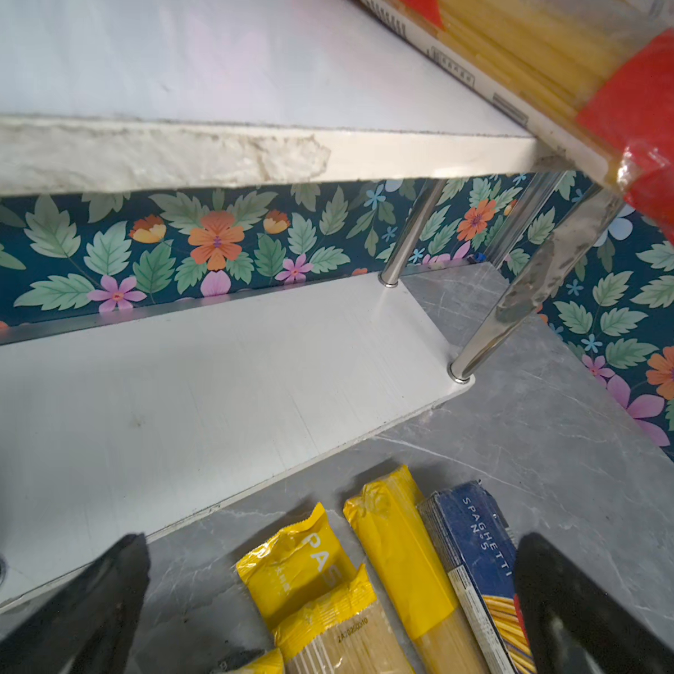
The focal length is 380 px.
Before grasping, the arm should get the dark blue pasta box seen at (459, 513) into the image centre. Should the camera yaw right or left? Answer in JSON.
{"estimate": "right"}
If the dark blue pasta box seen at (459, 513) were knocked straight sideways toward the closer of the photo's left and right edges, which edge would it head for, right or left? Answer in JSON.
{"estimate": "right"}
